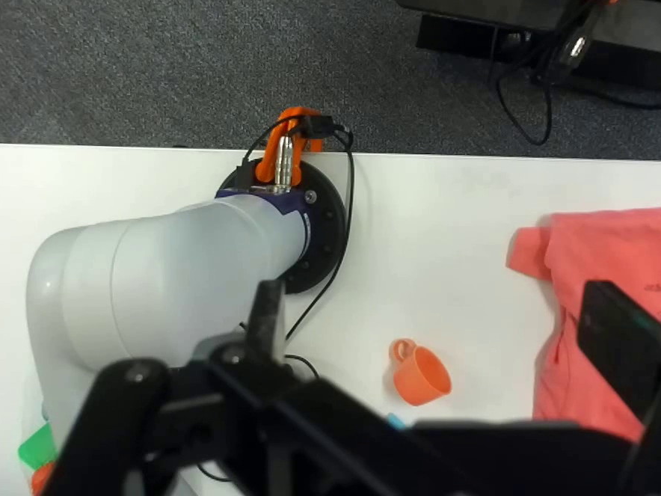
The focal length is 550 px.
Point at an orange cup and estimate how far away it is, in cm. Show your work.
Location: (422, 381)
Edge pixels: (405, 339), (430, 401)
Apparent size = sqrt((430 - 405)^2 + (401 - 339)^2) = 67 px
Physical size: about 7.3 cm
Distance = focal length * physical size / apparent size = 550 * 7.3 / 67 = 59.9 cm
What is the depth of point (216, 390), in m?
0.11
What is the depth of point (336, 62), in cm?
135.6
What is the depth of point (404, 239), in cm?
61.4
